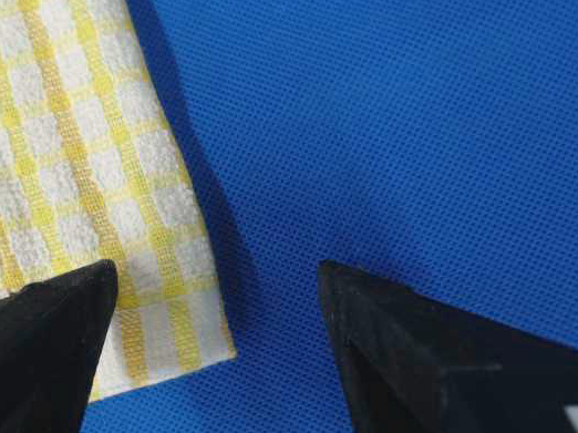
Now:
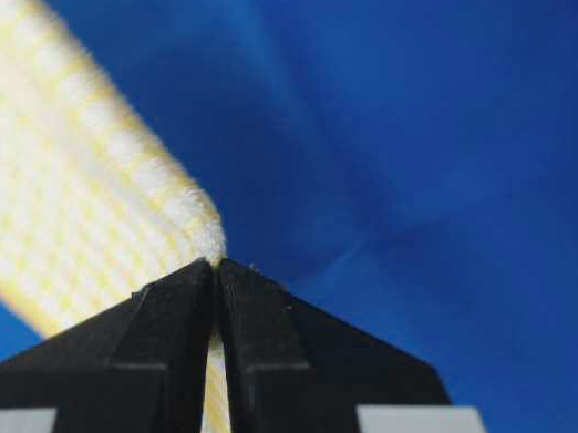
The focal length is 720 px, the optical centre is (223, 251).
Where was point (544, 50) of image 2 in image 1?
out of view
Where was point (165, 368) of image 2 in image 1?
on the gripper
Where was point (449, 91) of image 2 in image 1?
out of view
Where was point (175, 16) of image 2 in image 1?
out of view
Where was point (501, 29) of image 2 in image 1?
out of view
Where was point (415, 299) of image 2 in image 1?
out of view
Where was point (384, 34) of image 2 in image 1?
out of view
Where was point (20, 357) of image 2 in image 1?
on the gripper
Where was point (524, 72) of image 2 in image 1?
out of view
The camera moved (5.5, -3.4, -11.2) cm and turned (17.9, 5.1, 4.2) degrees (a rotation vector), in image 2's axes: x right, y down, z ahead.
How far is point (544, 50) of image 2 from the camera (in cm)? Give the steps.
Same point in image 1: out of view, so can't triangulate
Depth: about 32.8 cm
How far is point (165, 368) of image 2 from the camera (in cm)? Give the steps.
Same point in image 1: it moves with the camera, so can't triangulate
Depth: about 9.2 cm
